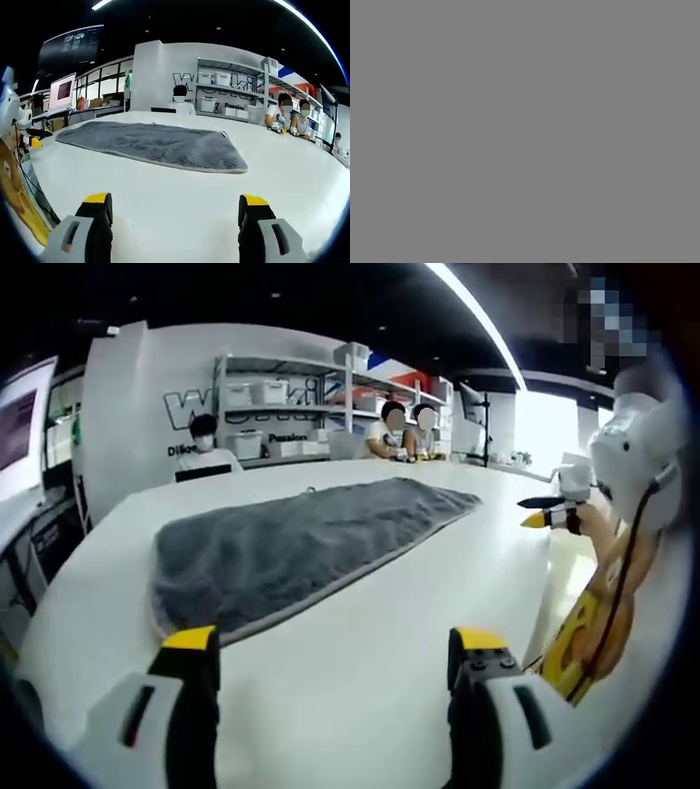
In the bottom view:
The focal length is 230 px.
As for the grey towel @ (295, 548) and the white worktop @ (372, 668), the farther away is the grey towel.
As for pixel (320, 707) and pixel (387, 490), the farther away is pixel (387, 490).
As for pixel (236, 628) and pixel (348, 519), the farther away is pixel (348, 519).
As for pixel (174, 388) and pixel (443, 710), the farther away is pixel (174, 388).
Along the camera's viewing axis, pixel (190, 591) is 18.6 cm out.
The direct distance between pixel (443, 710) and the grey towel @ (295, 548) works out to 23.7 cm.
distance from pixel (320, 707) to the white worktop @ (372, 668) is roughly 4.7 cm
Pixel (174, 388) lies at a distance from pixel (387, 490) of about 271.4 cm.
